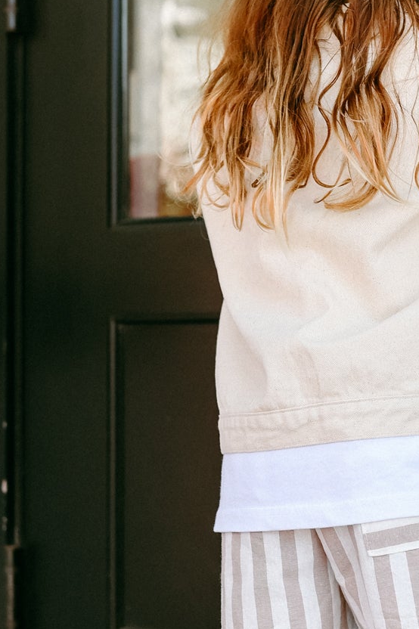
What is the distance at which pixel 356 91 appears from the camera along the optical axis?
138cm

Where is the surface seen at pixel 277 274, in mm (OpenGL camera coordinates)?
(71, 42, -1466)

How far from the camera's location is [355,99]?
54.5 inches

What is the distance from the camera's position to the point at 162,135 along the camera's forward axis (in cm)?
227

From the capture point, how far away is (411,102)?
54.7 inches

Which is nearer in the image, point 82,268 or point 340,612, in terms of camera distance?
point 340,612

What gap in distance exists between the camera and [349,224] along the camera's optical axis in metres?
1.42

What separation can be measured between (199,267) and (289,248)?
0.70 meters

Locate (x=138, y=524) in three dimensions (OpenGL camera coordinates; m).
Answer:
(-0.11, -0.33, -2.21)

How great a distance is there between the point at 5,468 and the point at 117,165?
1.71 ft

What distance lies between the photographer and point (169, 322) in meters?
2.19

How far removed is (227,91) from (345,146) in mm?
178

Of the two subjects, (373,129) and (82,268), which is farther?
(82,268)

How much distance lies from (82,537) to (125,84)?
72cm

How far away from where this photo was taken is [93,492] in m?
2.25

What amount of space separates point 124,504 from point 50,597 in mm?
207

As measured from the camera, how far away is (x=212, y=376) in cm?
215

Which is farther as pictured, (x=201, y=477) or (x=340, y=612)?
(x=201, y=477)

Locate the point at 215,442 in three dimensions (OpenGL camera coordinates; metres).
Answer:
(0.01, -0.20, -2.14)

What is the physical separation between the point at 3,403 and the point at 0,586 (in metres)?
0.30

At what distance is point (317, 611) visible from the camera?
1.47m
